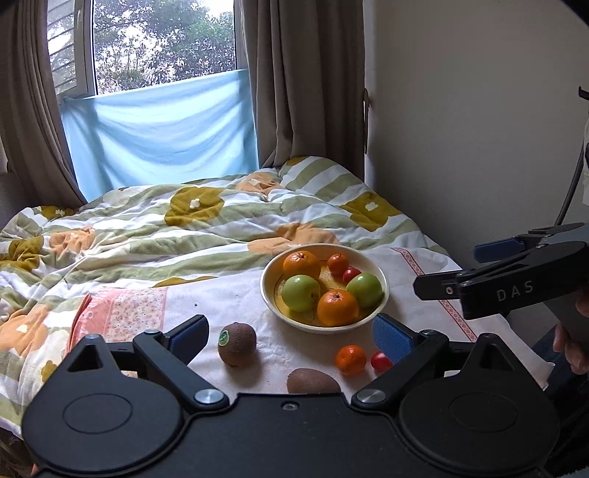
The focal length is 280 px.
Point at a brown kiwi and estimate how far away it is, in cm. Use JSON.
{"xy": [236, 346], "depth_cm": 31.9}
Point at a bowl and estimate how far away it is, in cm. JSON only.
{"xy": [271, 278], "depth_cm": 44.2}
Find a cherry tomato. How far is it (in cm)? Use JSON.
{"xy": [379, 362], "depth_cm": 31.0}
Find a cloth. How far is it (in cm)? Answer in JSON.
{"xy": [303, 47], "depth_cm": 102.3}
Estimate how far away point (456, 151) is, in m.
0.833
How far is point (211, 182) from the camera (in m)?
1.294
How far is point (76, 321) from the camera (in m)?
0.357
